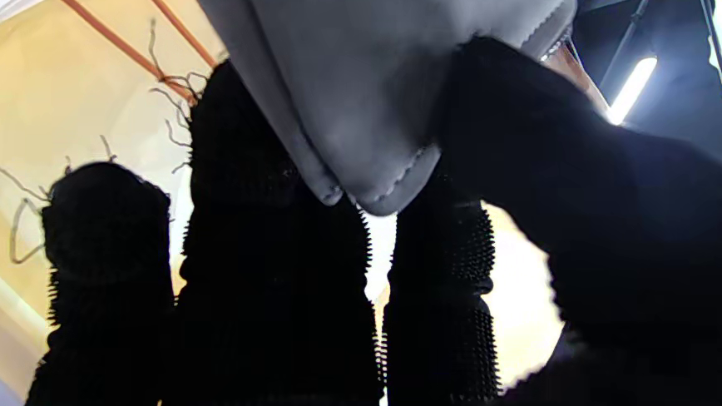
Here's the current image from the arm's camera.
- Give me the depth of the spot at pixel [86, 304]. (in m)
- roughly 0.087m
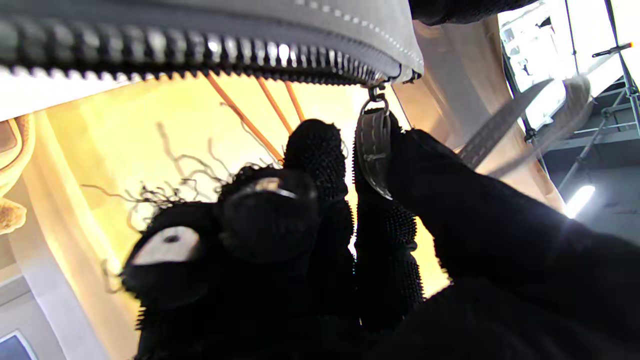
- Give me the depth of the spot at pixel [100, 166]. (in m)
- roughly 0.390m
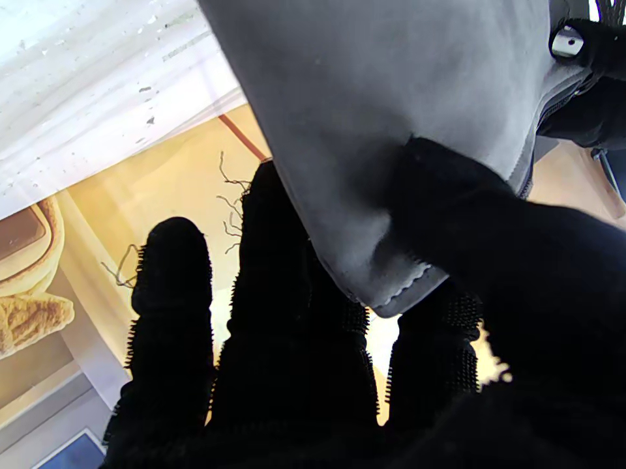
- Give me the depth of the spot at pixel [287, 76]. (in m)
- roughly 0.088m
